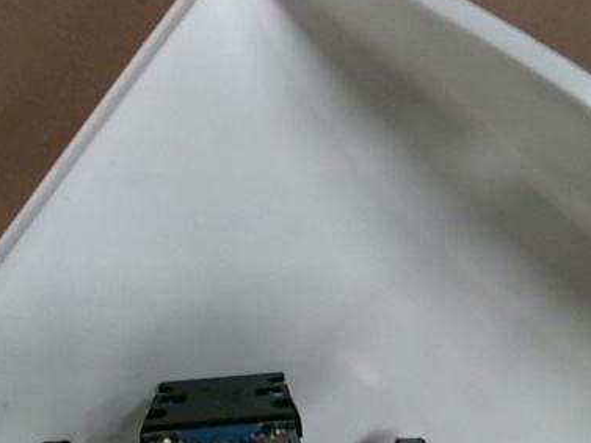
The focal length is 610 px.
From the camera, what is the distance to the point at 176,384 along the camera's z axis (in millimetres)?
150

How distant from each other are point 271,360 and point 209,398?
0.02 meters

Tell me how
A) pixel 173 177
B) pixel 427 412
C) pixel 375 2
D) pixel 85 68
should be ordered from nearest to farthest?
pixel 375 2 → pixel 173 177 → pixel 427 412 → pixel 85 68

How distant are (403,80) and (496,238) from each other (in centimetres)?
4.8

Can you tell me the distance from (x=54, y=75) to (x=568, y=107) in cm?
17.3

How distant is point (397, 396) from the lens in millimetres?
162

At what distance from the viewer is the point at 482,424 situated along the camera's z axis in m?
0.17

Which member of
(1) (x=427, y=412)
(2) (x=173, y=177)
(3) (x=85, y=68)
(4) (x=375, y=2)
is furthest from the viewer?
(3) (x=85, y=68)

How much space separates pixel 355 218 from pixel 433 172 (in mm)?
23

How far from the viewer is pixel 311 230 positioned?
0.501 ft

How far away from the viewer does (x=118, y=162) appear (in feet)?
0.46

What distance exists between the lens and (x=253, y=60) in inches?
5.62

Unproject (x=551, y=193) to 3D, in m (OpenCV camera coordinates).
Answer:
(0.065, -0.007, 0.156)

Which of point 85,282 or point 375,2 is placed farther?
point 85,282

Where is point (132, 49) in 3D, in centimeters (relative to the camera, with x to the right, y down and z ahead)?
(-5.8, -6.1, 21.5)

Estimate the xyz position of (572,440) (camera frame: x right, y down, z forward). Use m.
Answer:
(0.076, 0.061, 0.168)

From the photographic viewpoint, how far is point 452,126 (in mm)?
153

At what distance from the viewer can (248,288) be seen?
15.1 centimetres

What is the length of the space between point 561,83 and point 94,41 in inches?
6.58

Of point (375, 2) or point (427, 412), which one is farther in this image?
point (427, 412)

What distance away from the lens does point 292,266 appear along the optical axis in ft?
0.50

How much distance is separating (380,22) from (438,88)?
2.3 cm
